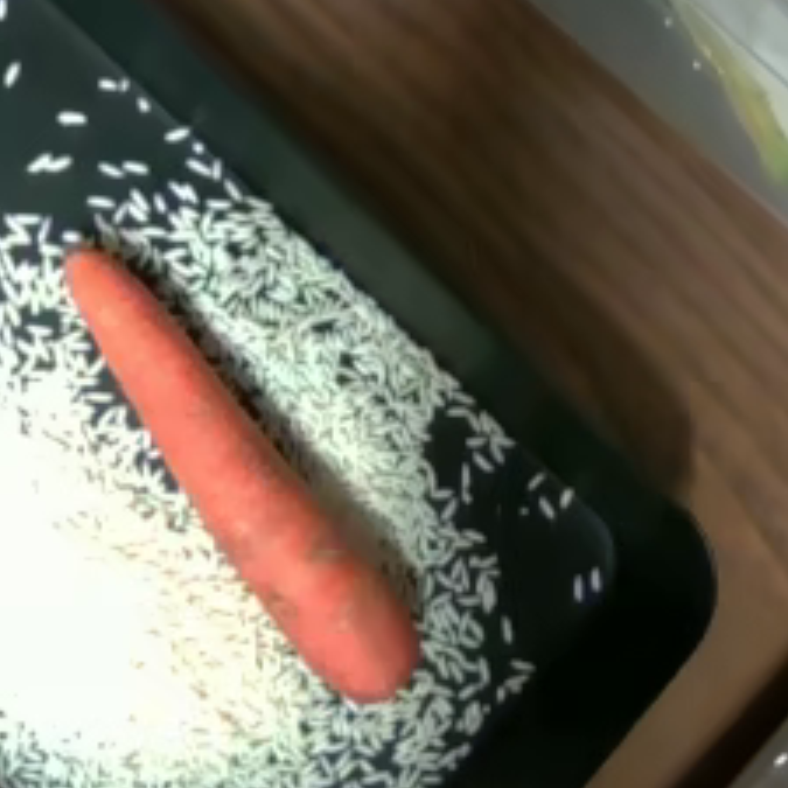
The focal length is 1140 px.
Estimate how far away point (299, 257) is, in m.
0.306
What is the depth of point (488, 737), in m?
0.316
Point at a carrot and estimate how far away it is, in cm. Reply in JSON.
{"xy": [327, 597], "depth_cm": 27.8}
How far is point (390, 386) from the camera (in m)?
0.310
